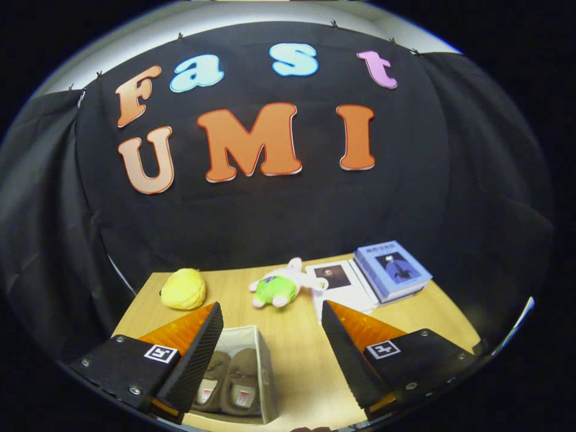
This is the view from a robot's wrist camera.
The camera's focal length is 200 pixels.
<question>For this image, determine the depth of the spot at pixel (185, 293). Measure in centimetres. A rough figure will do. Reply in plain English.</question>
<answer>Roughly 51cm from the viewpoint.</answer>
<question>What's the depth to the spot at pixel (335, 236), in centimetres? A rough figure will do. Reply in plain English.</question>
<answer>Somewhere near 84cm.</answer>
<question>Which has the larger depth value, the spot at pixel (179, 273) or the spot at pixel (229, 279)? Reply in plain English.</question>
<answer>The spot at pixel (229, 279).</answer>
